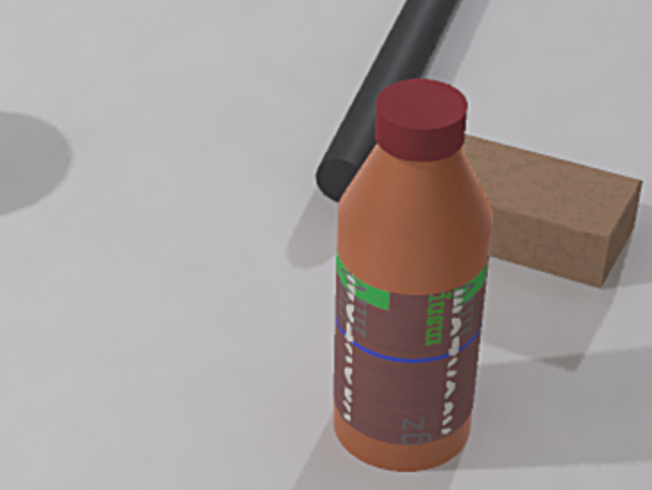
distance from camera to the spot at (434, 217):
53 centimeters
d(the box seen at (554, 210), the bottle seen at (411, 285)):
16 centimeters
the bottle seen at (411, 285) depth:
54 centimeters
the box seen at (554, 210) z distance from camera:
68 centimeters
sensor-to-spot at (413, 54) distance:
78 centimeters
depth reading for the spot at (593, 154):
76 centimeters
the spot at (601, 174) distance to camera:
70 centimeters
